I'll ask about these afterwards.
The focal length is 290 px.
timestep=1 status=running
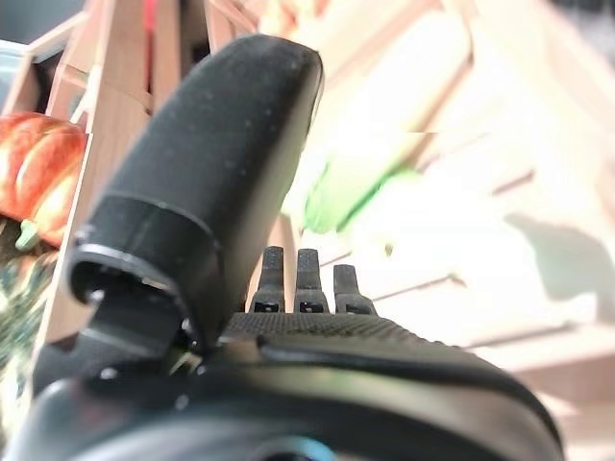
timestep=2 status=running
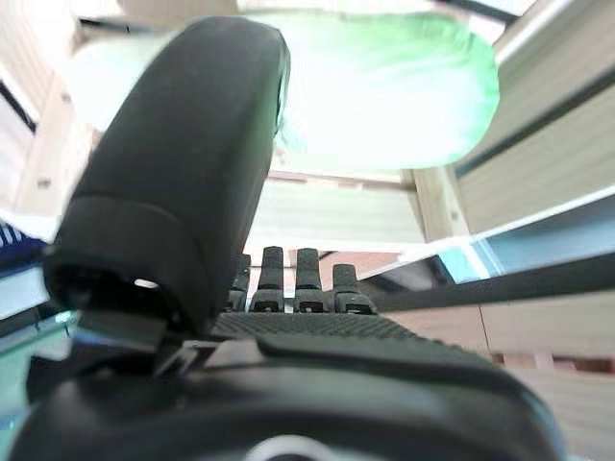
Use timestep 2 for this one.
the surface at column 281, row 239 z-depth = 10.9 inches
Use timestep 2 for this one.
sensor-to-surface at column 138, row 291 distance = 2.2 inches
